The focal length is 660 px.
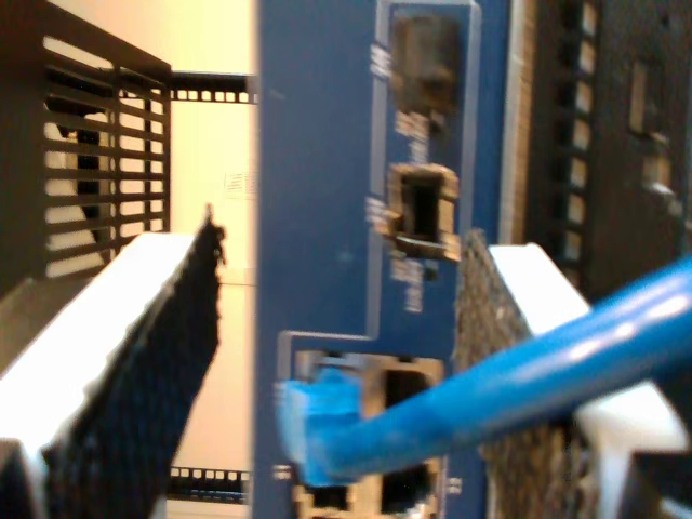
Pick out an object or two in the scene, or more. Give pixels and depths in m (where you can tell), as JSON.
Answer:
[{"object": "cable", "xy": [541, 369]}, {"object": "blue switch panel", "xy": [325, 216], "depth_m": 0.127}, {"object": "port", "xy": [406, 390]}]

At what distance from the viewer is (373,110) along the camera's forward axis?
0.413 ft

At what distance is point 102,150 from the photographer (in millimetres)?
461

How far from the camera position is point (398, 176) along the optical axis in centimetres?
12.6

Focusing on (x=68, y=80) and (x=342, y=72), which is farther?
(x=68, y=80)

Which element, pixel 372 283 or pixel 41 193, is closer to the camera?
pixel 372 283

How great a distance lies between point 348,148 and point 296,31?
0.080 feet

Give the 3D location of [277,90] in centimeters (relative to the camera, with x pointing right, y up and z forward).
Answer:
(-1.5, 3.2, 12.5)

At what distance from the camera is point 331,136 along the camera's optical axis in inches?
4.94

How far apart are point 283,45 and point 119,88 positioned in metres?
0.410

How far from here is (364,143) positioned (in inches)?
4.95

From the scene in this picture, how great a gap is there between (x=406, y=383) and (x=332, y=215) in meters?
0.036

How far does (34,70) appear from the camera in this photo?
0.356 m

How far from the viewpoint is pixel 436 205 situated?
0.126m

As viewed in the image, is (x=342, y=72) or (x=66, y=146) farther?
(x=66, y=146)

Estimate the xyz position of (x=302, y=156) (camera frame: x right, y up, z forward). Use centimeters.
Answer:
(-1.0, 1.9, 12.6)

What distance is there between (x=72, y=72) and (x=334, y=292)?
1.161ft

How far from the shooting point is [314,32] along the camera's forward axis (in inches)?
4.97
